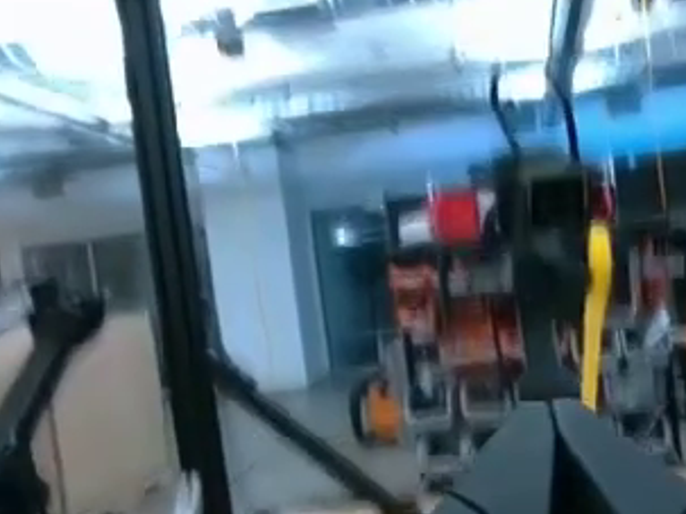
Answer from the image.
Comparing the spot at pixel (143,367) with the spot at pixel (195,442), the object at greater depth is the spot at pixel (143,367).
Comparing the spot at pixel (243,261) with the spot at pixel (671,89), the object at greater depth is the spot at pixel (243,261).
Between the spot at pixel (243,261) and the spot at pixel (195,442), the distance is 435 cm.
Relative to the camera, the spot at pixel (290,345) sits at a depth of 499 cm.
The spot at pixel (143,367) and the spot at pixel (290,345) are 97 cm apart.
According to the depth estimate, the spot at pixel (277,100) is 490 cm from the camera.
